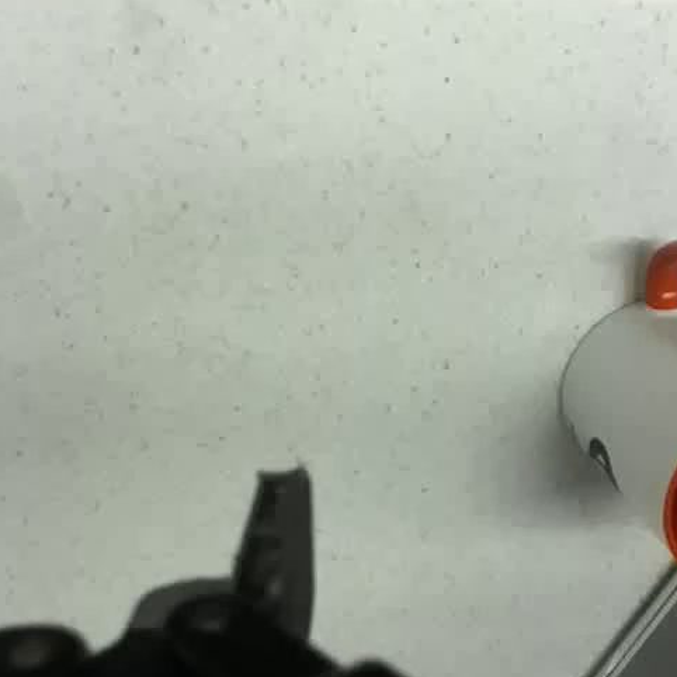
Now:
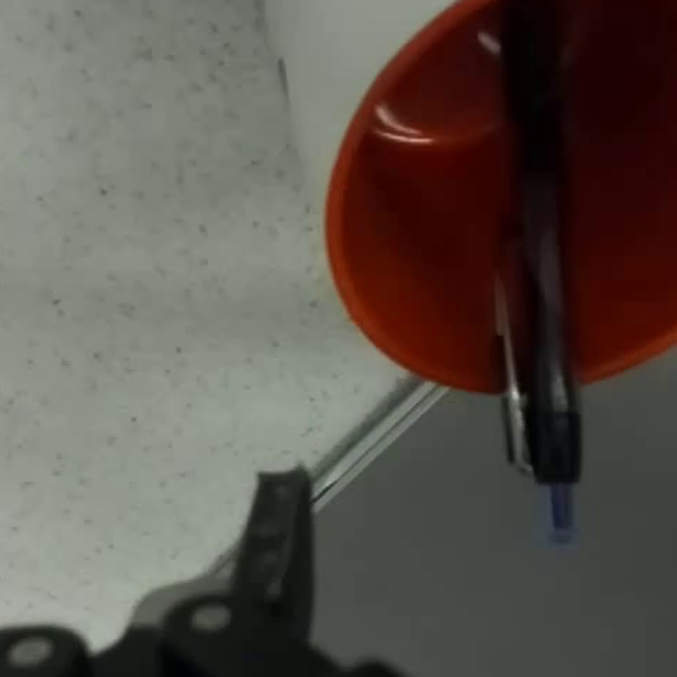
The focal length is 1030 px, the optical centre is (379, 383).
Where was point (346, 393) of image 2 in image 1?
[610, 612]
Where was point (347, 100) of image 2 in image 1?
[668, 465]
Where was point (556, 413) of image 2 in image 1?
out of view
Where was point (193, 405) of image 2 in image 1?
[523, 631]
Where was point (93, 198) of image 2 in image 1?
[475, 518]
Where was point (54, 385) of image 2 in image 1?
[447, 630]
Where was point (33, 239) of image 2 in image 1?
[443, 546]
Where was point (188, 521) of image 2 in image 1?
out of view
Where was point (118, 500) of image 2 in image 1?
out of view
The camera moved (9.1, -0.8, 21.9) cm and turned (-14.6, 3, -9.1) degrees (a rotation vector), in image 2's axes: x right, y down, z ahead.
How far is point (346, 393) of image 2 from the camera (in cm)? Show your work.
Same point in image 1: (610, 612)
Lens distortion: small
Without the rotation = (610, 612) rotated by (14.6, -3, 9.1) degrees = (531, 374)
Disparity in x = 531 - 346 = 185 px
Pixels from centre = 531 - 379 = 152 px
Depth = (focal length * move right - pixels from centre * move ahead) / disparity = (1030 * 9.1 - 152 * 21.9) / 185 = (9373 - 3328.8) / 185 = 6044.2 / 185 = 32.7 cm
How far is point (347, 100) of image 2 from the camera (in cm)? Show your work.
Same point in image 1: (668, 465)
Lens distortion: small
Without the rotation = (668, 465) rotated by (14.6, -3, 9.1) degrees = (617, 243)
Disparity in x = 617 - 347 = 270 px
Pixels from centre = 617 - 379 = 238 px
Depth = (focal length * move right - pixels from centre * move ahead) / disparity = (1030 * 9.1 - 238 * 21.9) / 270 = (9373 - 5212.2) / 270 = 4160.8 / 270 = 15.4 cm
